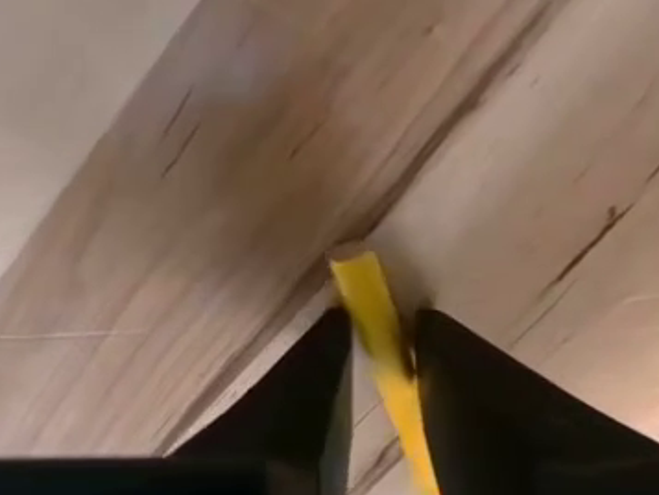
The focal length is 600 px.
Query: Find the depth of the yellow pencil at (371, 313). Reply in plain English.
Result: Estimated at 4.0 in.
Query: i need the depth for the point at (399, 479)
Reply in plain English.
Result: Roughly 5.0 in.
Query: Quick one: depth of the point at (532, 193)? Reply in plain English.
Result: Estimated at 4.1 in.
Query: What's the depth to the point at (85, 346)? Reply in plain English.
Result: About 4.5 in from the camera.
Query: Please determine how far apart the point at (462, 218) and the point at (294, 300) are. Reply in plain English.
Result: 1.3 in or so.
